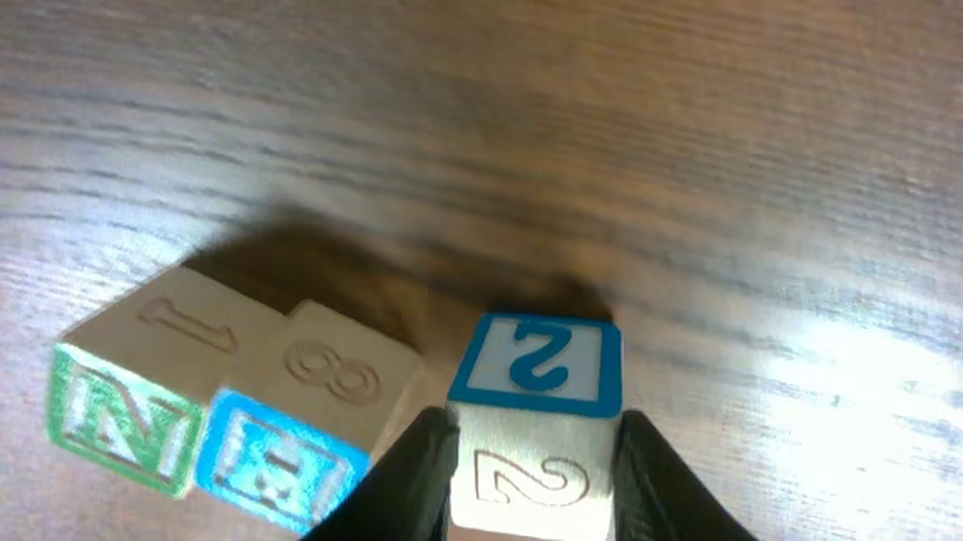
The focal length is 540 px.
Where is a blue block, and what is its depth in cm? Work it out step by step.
Pixel: (540, 364)
Opposite edges: (463, 357), (620, 371)
Size in pixels = √((620 − 463)² + (371 − 357)²) = 158 px
Actual size ≈ 2.8 cm
Depth = focal length × actual size / size in pixels = 540 × 2.8 / 158 = 9.6 cm
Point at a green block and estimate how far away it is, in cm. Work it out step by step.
Pixel: (124, 423)
Opposite edges: (51, 387), (194, 455)
Size in pixels = √((194 − 51)² + (455 − 387)²) = 158 px
Actual size ≈ 3.0 cm
Depth = focal length × actual size / size in pixels = 540 × 3.0 / 158 = 10.3 cm
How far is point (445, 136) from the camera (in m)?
0.103
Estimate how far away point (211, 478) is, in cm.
10.4
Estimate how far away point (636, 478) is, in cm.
7.4
